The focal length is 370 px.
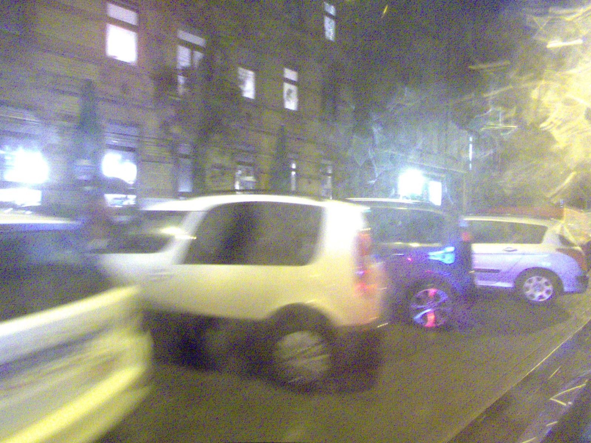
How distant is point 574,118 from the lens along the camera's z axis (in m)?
45.0

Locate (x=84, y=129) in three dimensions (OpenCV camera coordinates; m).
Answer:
(-4.92, -2.06, 8.17)

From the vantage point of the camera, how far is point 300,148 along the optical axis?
52.6 feet

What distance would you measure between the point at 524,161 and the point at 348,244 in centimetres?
2864

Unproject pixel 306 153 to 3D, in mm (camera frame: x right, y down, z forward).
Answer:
(460, -2889, 16277)

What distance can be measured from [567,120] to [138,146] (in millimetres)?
49221

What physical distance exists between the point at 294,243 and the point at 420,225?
2427 mm

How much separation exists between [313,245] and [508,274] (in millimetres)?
5245

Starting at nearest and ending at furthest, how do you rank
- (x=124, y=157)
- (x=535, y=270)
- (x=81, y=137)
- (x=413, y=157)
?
1. (x=535, y=270)
2. (x=81, y=137)
3. (x=124, y=157)
4. (x=413, y=157)

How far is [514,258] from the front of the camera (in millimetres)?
6806

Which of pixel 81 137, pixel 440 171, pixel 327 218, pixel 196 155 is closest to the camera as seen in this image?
pixel 327 218

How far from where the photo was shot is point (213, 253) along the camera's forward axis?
3294mm

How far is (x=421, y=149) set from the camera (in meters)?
23.2

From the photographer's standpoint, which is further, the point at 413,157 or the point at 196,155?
the point at 413,157

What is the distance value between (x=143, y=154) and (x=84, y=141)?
3.07 meters

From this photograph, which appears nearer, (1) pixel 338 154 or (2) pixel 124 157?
(2) pixel 124 157

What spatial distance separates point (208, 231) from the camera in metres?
3.39

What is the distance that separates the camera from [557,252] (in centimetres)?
663

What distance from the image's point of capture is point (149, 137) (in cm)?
1034

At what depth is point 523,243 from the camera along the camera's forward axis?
6792 millimetres

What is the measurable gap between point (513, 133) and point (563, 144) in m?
17.5

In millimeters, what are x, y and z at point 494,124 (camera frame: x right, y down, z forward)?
(14814, -7035, 28724)

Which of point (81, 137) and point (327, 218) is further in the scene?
point (81, 137)
